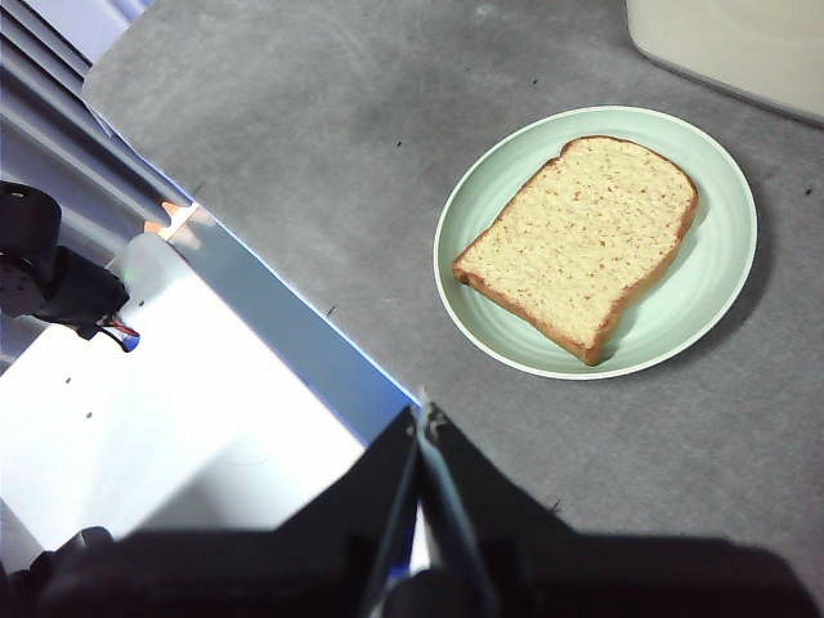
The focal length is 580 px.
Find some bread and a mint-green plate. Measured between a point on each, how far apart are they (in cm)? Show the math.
Bread: pixel (594, 228), depth ≈ 37.3 cm
Mint-green plate: pixel (708, 273), depth ≈ 35.1 cm
Gap in the image plane ≈ 6.9 cm
Depth gap = 37.3 - 35.1 = 2.2 cm
Distance = sqrt(gap in the image plane^2 + depth gap^2) = sqrt(6.9^2 + 2.2^2) = 7.2 cm
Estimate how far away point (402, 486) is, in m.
0.095
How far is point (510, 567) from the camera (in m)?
0.062
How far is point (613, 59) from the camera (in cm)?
44.9
